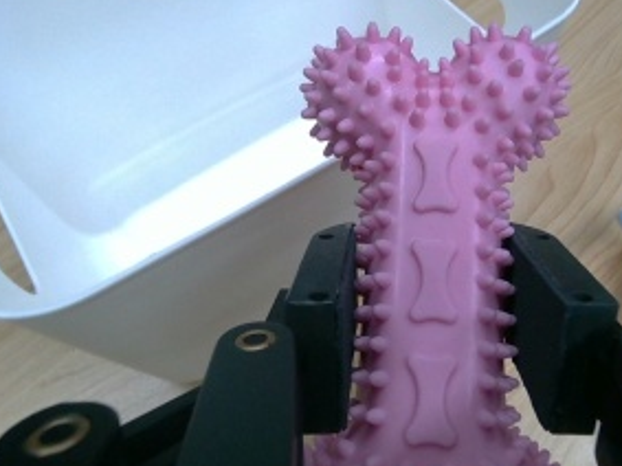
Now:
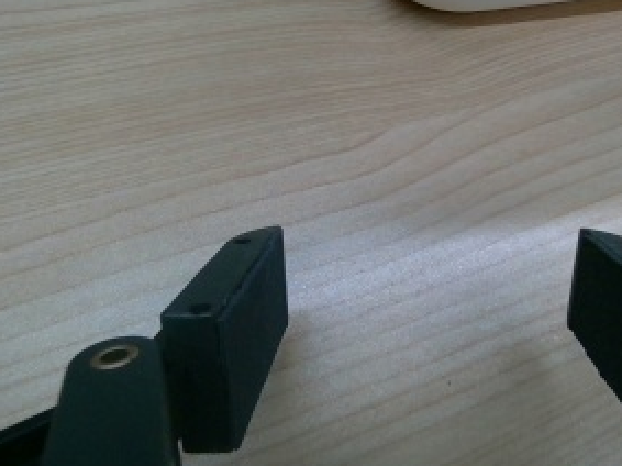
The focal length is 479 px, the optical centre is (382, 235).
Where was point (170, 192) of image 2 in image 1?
out of view
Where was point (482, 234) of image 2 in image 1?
out of view
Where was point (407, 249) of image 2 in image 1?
out of view
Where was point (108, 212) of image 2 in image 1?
out of view
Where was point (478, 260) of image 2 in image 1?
out of view
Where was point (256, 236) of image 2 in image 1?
on the gripper
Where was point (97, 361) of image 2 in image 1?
on the gripper
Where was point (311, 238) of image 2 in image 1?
out of view
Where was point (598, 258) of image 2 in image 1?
on the gripper
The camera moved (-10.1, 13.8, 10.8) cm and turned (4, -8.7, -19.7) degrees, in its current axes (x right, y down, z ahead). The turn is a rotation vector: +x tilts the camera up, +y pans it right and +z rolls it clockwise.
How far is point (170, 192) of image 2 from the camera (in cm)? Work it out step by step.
Same point in image 1: out of view, so can't triangulate
Depth by eye ≈ 13.0 cm
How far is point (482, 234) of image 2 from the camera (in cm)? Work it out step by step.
Same point in image 1: out of view, so can't triangulate
Depth by eye ≈ 13.1 cm
